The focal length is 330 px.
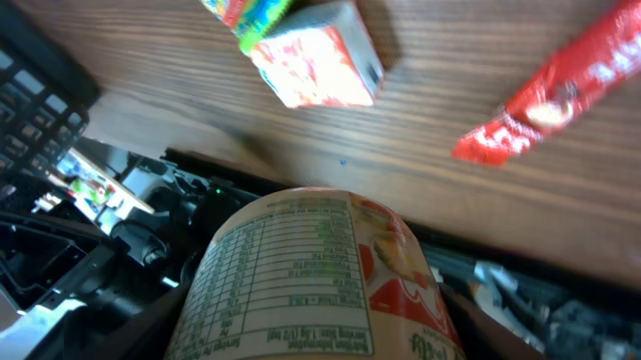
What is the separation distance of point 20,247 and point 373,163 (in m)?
0.263

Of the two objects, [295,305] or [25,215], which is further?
[25,215]

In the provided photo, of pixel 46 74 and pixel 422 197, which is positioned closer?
pixel 422 197

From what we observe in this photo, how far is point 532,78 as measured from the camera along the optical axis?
15.8 cm

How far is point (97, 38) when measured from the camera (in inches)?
12.77

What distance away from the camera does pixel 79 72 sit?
0.411m

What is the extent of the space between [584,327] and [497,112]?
23.2cm

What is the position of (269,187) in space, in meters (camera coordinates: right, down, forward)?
(-0.062, 0.011, 0.426)

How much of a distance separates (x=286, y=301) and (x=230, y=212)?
14.61 inches

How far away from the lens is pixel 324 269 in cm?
7.5

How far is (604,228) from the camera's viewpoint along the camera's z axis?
0.717 feet

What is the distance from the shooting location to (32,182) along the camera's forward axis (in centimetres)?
29.4

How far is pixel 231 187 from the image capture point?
43.6cm

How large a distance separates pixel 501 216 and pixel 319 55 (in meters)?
0.197

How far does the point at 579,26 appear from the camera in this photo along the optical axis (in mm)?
132

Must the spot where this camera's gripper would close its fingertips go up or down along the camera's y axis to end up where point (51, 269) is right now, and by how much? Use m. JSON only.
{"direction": "down", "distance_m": 0.029}

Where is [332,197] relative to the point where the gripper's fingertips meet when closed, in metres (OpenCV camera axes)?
(0.004, -0.029, 0.001)

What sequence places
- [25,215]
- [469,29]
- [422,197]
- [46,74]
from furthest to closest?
1. [46,74]
2. [422,197]
3. [25,215]
4. [469,29]

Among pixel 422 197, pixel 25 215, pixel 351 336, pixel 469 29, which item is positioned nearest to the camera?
pixel 351 336

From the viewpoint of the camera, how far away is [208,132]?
38.9cm

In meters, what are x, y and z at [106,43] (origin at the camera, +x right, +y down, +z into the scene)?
(-0.213, -0.137, 0.325)

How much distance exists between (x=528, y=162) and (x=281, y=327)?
0.655 ft

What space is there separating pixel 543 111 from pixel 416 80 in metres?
0.068

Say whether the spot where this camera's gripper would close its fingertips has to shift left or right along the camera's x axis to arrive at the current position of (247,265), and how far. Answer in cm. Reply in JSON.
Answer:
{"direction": "left", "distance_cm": 1.7}

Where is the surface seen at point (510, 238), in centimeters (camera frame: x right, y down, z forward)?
(16.7, 5.2, 28.0)

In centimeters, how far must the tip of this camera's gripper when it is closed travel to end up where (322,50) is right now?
12.5

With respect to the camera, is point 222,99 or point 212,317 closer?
point 212,317
